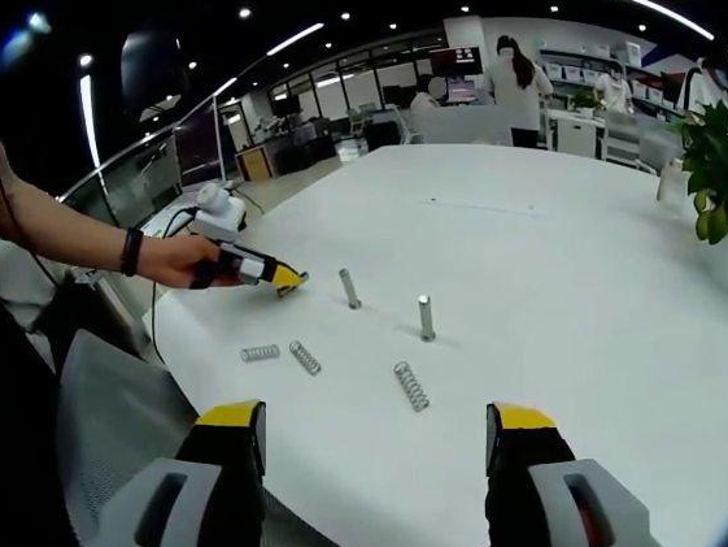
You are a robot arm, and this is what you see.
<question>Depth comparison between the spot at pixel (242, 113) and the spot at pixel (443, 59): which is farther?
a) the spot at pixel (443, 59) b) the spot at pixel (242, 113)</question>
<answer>b</answer>
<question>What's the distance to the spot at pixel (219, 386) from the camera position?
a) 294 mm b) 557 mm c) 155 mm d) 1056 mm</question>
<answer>a</answer>
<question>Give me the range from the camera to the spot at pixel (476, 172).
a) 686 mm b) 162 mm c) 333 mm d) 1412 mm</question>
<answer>a</answer>
